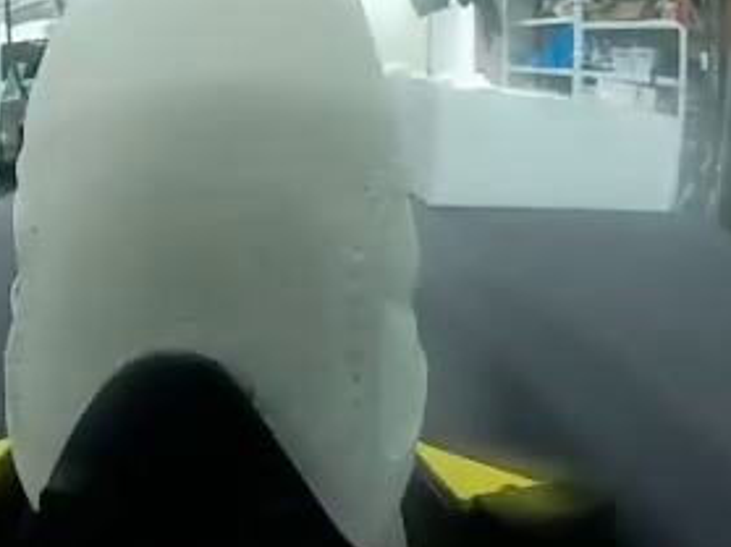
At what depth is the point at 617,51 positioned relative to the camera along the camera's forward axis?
3.439 meters

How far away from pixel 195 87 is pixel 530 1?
547.7 centimetres

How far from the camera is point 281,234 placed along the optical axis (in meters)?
0.067

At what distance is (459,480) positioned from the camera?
95 mm

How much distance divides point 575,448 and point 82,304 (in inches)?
6.08

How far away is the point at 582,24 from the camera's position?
3680mm

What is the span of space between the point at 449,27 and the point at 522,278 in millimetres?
4994

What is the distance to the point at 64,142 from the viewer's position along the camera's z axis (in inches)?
2.47

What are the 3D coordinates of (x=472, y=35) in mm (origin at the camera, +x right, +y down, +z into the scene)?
(1086, -2139, 4727)

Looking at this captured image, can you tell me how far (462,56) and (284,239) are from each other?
17.212 feet

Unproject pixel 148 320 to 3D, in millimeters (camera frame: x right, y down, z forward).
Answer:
(-27, 6, 65)

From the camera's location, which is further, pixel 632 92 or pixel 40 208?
pixel 632 92

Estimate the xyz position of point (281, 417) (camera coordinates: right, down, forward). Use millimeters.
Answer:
(-10, 18, 69)

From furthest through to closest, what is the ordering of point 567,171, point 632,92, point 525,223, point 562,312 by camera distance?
1. point 632,92
2. point 567,171
3. point 525,223
4. point 562,312

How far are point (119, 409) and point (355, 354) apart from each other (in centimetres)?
3.1

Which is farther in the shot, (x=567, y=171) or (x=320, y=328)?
(x=567, y=171)

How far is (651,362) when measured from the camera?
22.0 cm

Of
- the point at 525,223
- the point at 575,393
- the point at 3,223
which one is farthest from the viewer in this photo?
the point at 525,223

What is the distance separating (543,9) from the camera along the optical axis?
4.394 metres

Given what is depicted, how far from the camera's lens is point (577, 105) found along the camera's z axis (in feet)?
1.496

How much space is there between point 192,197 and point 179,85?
14 millimetres

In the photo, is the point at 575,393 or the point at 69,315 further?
the point at 575,393

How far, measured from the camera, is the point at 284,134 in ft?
0.214
